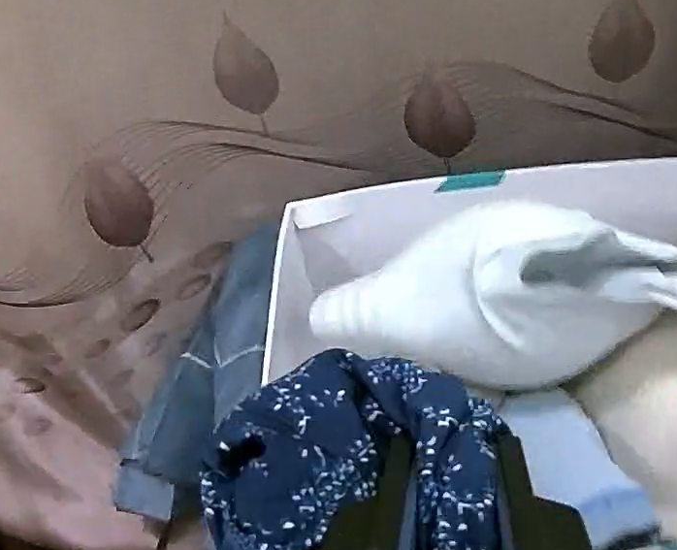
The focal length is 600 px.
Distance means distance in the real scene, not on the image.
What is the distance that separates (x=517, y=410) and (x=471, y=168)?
314mm

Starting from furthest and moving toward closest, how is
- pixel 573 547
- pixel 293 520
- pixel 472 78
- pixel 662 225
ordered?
pixel 472 78, pixel 662 225, pixel 293 520, pixel 573 547

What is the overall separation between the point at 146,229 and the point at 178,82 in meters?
0.14

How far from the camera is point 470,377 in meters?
0.24

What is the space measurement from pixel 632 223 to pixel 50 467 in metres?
0.62

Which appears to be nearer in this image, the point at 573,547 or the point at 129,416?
the point at 573,547

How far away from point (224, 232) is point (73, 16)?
24.7 centimetres

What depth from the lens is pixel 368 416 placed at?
0.403ft

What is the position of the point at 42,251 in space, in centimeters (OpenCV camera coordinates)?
(-25.3, -2.0, 46.1)

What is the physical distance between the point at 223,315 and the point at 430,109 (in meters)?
0.24

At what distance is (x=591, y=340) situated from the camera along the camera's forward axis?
22.9cm

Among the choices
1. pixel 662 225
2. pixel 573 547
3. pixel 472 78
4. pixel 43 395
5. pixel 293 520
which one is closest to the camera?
pixel 573 547

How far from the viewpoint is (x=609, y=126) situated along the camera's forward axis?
0.46m

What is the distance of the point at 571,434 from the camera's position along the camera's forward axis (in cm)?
23.7

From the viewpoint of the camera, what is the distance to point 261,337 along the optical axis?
16.46 inches

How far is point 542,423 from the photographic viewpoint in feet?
0.80

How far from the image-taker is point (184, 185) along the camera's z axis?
516 millimetres

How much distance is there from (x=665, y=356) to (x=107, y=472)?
0.57m

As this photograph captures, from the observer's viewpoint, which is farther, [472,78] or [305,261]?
[472,78]

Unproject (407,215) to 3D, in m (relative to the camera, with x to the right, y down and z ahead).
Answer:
(0.040, -0.035, 0.349)

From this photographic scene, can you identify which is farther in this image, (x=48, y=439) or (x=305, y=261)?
(x=48, y=439)

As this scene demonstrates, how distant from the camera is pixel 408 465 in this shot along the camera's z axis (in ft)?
0.35

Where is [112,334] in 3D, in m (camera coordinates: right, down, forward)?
(-0.215, 0.053, 0.532)
